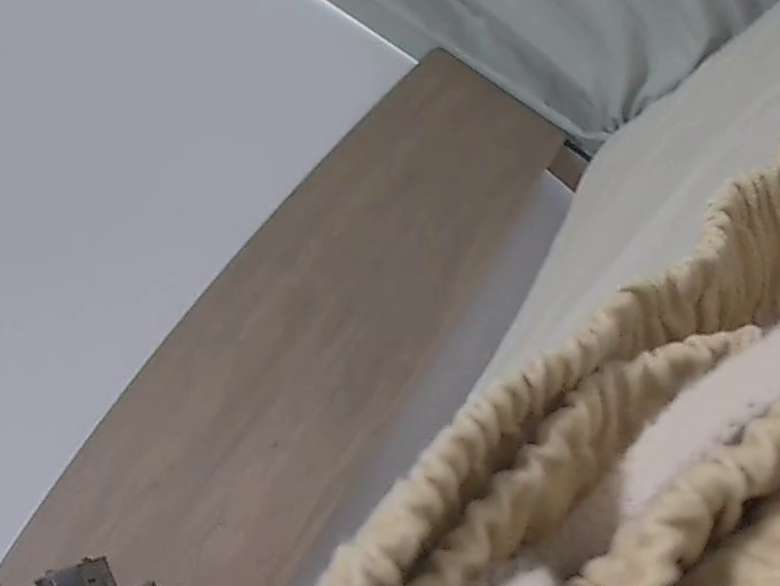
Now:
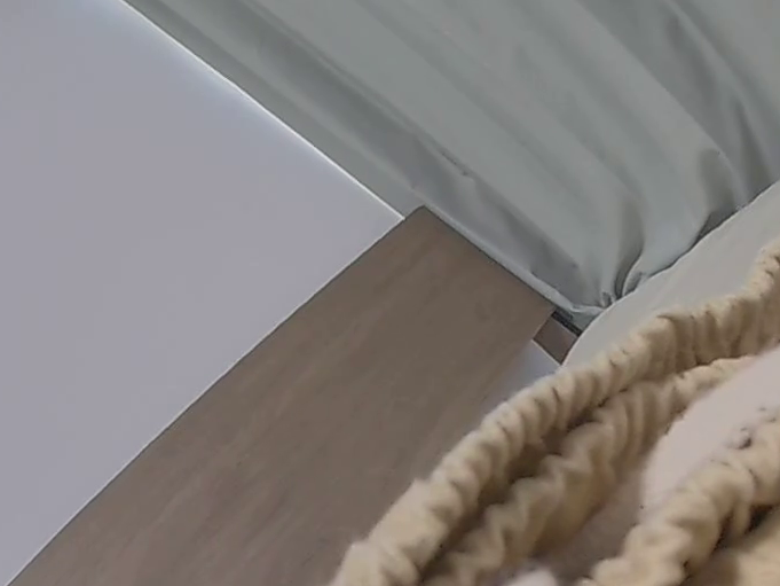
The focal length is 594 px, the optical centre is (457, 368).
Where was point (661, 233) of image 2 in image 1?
[665, 59]
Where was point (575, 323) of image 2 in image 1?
[584, 151]
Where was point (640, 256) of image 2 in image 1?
[646, 81]
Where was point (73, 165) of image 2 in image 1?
[95, 33]
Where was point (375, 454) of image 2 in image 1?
[423, 267]
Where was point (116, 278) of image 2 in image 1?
[156, 131]
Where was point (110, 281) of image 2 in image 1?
[152, 135]
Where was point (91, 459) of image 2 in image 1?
[162, 295]
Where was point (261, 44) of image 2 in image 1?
out of view
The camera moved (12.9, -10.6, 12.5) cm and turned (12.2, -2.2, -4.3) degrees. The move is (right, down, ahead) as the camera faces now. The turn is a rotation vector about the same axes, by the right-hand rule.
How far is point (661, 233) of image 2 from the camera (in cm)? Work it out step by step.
Match in image 1: (665, 59)
Lens distortion: too large to triangulate
Estimated depth ~ 108.6 cm
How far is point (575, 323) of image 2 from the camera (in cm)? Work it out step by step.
Match in image 1: (584, 151)
Lens distortion: too large to triangulate
Estimated depth ~ 132.9 cm
